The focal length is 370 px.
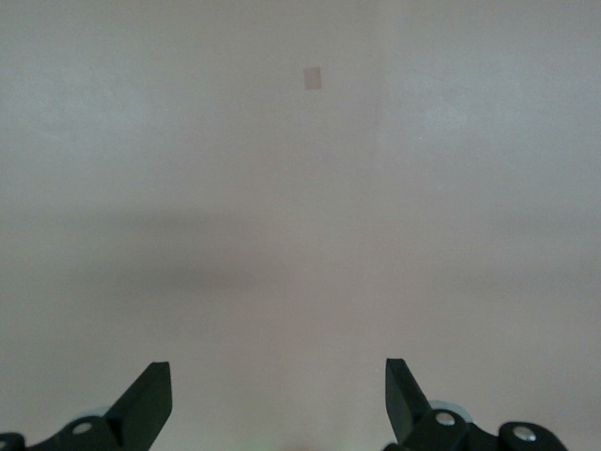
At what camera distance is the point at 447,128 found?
1.714ft

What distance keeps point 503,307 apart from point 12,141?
79.8 cm

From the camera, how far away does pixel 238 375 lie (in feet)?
2.019

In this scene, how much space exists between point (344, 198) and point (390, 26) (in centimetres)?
24.4

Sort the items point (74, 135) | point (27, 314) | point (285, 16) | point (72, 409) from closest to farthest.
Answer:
point (285, 16) < point (74, 135) < point (27, 314) < point (72, 409)

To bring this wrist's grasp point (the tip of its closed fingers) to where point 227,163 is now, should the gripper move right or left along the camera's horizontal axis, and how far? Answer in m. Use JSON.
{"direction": "left", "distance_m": 0.102}

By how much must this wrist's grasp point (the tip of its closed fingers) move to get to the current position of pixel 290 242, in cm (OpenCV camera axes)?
(-0.9, -4.2, 40.0)

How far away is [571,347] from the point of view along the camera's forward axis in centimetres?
59.3

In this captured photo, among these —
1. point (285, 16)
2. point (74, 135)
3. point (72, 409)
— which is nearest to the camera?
point (285, 16)

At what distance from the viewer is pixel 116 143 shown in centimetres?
53.6

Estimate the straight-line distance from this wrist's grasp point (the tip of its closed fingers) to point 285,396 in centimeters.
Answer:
51.1

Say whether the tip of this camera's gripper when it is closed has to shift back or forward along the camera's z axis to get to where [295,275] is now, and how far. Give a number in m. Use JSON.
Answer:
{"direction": "forward", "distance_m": 0.412}

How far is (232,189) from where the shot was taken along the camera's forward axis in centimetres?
54.8

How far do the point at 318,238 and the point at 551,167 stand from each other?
0.359m

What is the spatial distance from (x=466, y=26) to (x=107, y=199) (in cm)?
57.5

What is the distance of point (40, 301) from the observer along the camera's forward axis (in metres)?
0.591

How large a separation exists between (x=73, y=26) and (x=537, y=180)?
701mm

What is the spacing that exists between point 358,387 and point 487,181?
393 millimetres

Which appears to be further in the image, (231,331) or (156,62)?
(231,331)

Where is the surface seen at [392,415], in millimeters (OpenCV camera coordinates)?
(33, 69, 135)

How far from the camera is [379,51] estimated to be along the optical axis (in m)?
0.502

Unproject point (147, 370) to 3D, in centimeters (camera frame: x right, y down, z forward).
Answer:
(-6.1, 5.5, 14.1)

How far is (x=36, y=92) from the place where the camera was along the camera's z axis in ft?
1.712

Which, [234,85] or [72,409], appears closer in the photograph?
[234,85]

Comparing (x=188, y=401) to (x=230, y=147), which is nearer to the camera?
(x=230, y=147)

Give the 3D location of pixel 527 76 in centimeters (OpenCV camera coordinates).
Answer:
(31.4, -21.4, 50.5)

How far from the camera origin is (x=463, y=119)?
0.519 m
